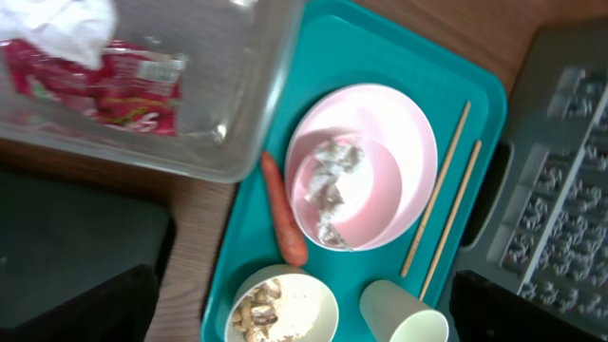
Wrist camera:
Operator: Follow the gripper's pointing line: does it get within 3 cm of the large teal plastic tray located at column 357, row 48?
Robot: no
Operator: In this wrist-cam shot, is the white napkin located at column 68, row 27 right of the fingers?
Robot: no
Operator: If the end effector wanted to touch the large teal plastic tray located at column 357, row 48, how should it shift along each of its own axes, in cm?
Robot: right: 5.7 cm, up: 4.5 cm, forward: 28.7 cm
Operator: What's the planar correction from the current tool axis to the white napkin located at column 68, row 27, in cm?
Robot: left: 17.6 cm, up: 6.9 cm
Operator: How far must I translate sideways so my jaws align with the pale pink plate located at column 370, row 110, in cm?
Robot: right: 7.3 cm
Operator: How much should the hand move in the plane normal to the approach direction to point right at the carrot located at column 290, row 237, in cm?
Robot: left: 1.5 cm, down: 12.8 cm
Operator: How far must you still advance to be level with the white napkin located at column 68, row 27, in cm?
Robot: 18.1 cm
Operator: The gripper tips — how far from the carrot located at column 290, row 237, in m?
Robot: 0.226 m
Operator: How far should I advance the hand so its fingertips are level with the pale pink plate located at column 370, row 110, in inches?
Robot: 10.5 in
